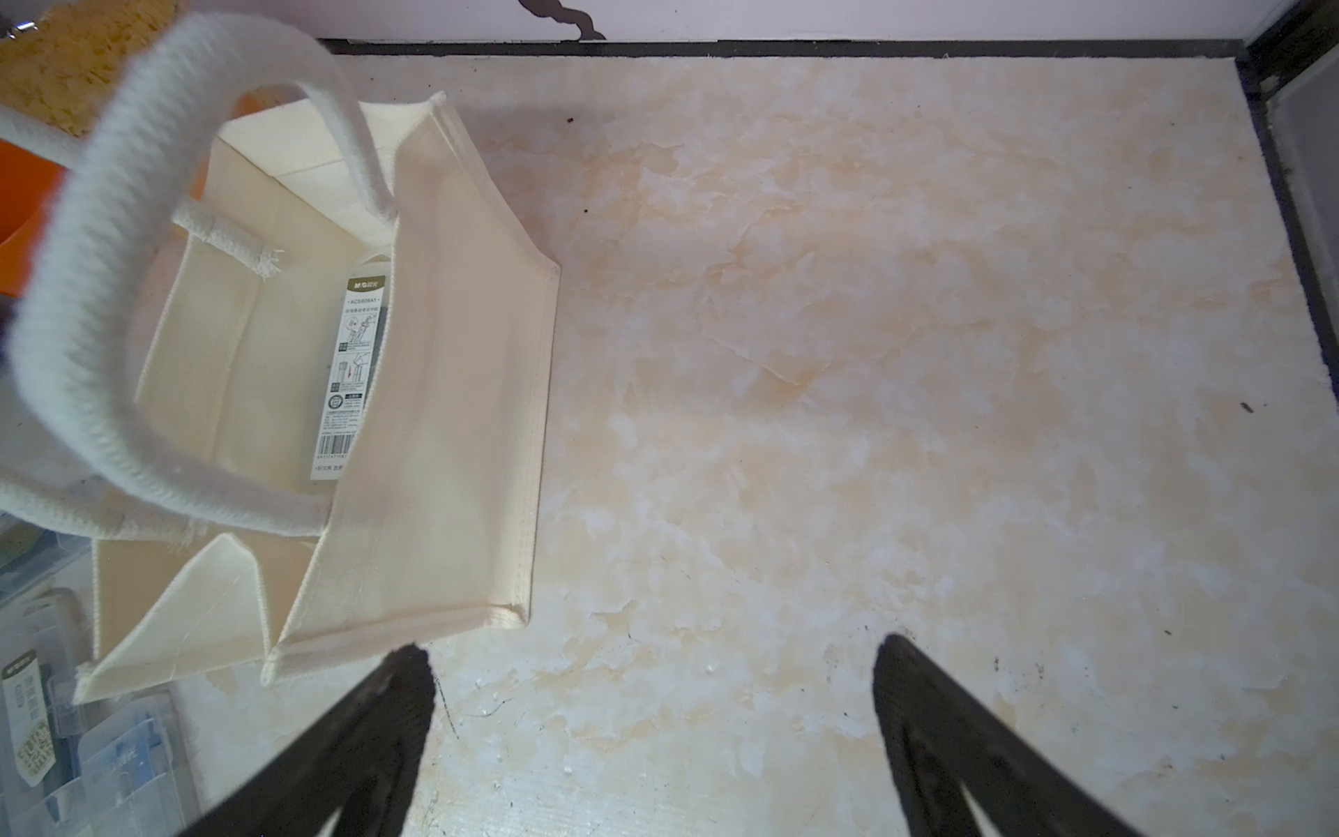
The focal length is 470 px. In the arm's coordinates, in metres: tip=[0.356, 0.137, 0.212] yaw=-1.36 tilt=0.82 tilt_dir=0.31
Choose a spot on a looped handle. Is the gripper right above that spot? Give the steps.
Looped handle: pixel (220, 56)
Going straight down, the gripper lands at: (689, 620)
Error right in the picture ≈ -0.077 m
Error up in the picture ≈ 0.099 m
Picture right, in the arm's axes = (cos(yaw), sin(yaw)) = (cos(-1.36), sin(-1.36)) = (0.209, -0.978)
Picture up, in the arm's axes = (-sin(yaw), cos(yaw)) = (0.978, 0.209)
Move = error right · picture right + error up · picture up = -0.077 · (0.209, -0.978) + 0.099 · (0.978, 0.209) = (0.081, 0.096) m
Target = tip + move = (0.356, 0.137) + (0.081, 0.096) = (0.437, 0.233) m
Length of the move = √(0.081² + 0.096²) = 0.126 m
Lined up (within 0.02 m)? 0.126 ≥ 0.02, so no
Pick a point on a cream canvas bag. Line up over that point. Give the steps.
Cream canvas bag: pixel (300, 573)
Going straight down, the gripper lands at: (689, 620)
Error right in the picture ≈ -0.142 m
Error up in the picture ≈ 0.018 m
Picture right, in the arm's axes = (cos(yaw), sin(yaw)) = (cos(-1.36), sin(-1.36)) = (0.209, -0.978)
Picture up, in the arm's axes = (-sin(yaw), cos(yaw)) = (0.978, 0.209)
Move = error right · picture right + error up · picture up = -0.142 · (0.209, -0.978) + 0.018 · (0.978, 0.209) = (-0.012, 0.143) m
Target = tip + move = (0.356, 0.137) + (-0.012, 0.143) = (0.344, 0.280) m
Length of the move = √((-0.012)² + 0.143²) = 0.144 m
Lined up already (within 0.02 m)? 0.144 ≥ 0.02, so no
